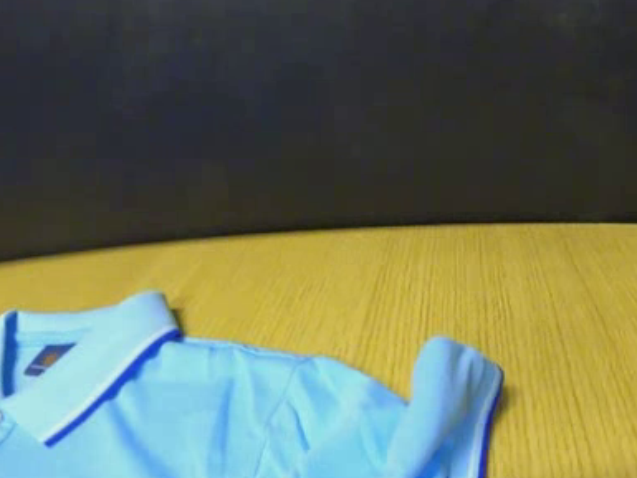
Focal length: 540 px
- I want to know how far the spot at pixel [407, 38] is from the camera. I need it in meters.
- I'd say 0.325 m.
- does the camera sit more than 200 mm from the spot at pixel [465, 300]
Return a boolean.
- true
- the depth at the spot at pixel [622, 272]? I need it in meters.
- Depth: 0.300 m.
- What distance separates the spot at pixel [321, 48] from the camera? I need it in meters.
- Its depth is about 0.339 m.
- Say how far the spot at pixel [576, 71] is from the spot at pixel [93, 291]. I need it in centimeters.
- Just about 39.6 cm.
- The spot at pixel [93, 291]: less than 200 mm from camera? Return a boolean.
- false
